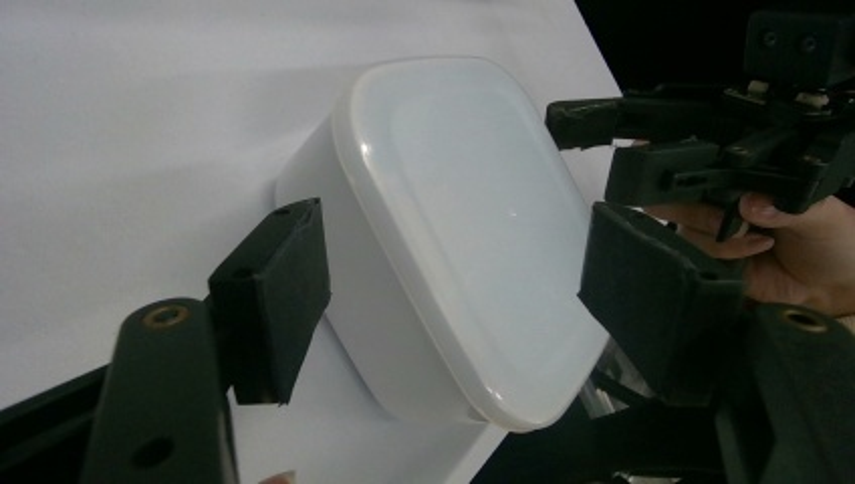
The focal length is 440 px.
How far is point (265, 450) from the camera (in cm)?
13.6
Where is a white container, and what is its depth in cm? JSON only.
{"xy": [432, 166], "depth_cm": 13.6}
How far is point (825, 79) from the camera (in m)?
0.19
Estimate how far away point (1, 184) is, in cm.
11.5
